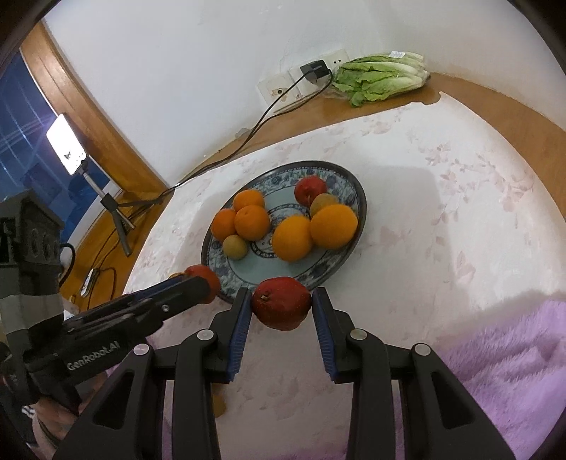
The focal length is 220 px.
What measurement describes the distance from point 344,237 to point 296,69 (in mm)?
499

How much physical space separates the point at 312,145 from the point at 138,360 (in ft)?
1.032

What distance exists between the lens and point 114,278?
38.4 cm

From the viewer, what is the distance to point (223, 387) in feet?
0.469

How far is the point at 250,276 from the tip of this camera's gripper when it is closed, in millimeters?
74

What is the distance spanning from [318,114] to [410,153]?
24.2 centimetres

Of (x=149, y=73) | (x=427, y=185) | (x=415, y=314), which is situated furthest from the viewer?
(x=149, y=73)

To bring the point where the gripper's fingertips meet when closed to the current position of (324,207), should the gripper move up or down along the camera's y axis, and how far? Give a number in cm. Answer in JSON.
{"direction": "up", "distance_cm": 5.9}

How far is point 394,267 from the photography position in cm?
14.5

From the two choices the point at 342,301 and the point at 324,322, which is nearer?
the point at 324,322

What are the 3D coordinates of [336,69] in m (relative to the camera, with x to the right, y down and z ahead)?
(0.111, -0.353, 0.348)

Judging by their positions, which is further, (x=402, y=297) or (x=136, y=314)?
(x=402, y=297)

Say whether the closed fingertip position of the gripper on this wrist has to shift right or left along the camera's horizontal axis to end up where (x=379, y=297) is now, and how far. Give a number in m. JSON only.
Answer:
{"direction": "right", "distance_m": 0.066}

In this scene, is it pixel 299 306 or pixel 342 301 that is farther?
pixel 342 301

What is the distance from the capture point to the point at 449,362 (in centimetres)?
7.8

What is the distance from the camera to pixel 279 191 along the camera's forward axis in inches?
10.00

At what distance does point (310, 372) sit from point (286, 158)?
0.889 feet

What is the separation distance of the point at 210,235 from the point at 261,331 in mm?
130

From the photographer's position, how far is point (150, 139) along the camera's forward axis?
41.7 centimetres

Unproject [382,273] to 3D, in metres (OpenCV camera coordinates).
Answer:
(0.072, 0.026, 0.147)

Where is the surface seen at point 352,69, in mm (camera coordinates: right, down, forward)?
(139, -340, 330)

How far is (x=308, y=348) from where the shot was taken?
0.455 feet

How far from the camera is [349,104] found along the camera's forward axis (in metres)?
0.355

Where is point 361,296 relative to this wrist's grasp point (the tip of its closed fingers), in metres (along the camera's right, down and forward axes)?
(0.054, 0.005, 0.015)

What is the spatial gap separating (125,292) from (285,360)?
32.5 centimetres

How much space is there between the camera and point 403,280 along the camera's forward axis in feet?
0.447

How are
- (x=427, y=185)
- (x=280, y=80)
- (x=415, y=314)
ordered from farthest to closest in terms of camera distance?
(x=280, y=80) → (x=427, y=185) → (x=415, y=314)
